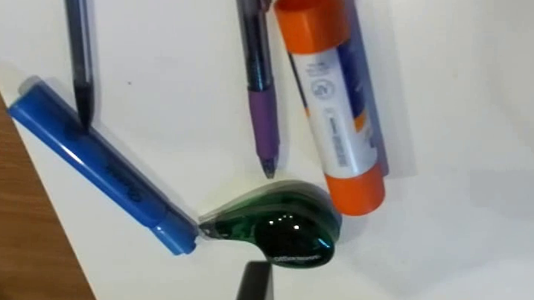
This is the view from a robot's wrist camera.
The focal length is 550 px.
(1) Could a parallel gripper set to 4 centimetres close around the blue marker near <38, 110>? Yes or no?
Solution: yes
(2) Which spans more at its longest, the blue marker near <38, 110> or the green correction tape near <283, 218>?
Solution: the blue marker
(3) 9 centimetres wide hole, the green correction tape near <283, 218> pass or not
Yes or no?
Solution: yes
(4) Which is at a greater distance from the camera, the green correction tape near <283, 218> or the glue stick near <310, 7>?
Solution: the green correction tape
(5) How far is the green correction tape near <283, 218> to the blue marker near <38, 110>?
Solution: roughly 13.5 centimetres
(6) Distance of the blue marker near <38, 110> from the lens?
Solution: roughly 27.6 centimetres
